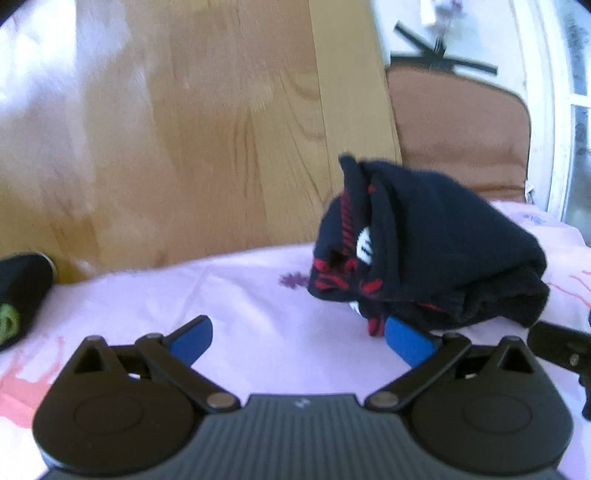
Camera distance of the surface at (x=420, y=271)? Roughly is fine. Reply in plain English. The surface at (x=420, y=271) is at a depth of 7 in.
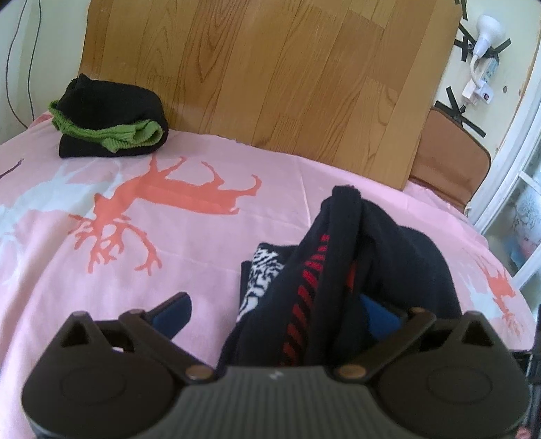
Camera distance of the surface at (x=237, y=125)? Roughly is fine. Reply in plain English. The surface at (x=237, y=125) is at a depth of 20 in.
